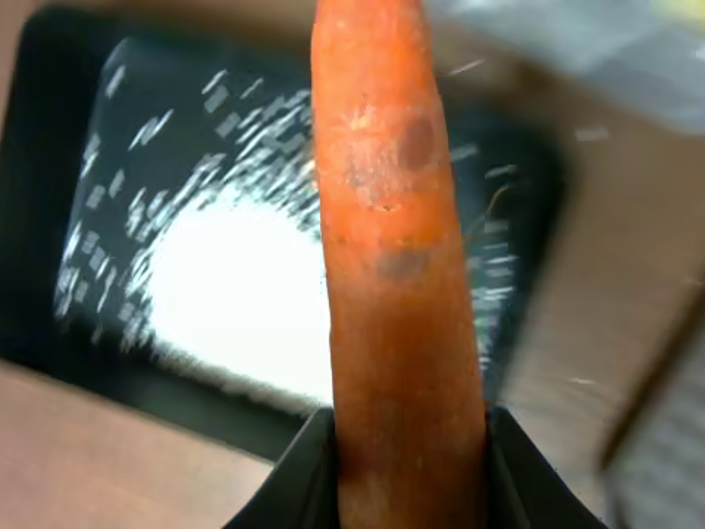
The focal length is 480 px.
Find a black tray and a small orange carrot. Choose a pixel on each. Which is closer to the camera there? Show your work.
Black tray: at (47, 296), depth ≈ 28.4 cm
Small orange carrot: at (392, 250), depth ≈ 8.2 cm
Comparison: 8.2 < 28.4
Closer to the camera: small orange carrot
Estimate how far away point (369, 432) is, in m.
0.077
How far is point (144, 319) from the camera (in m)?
0.279
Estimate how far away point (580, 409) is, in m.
0.254
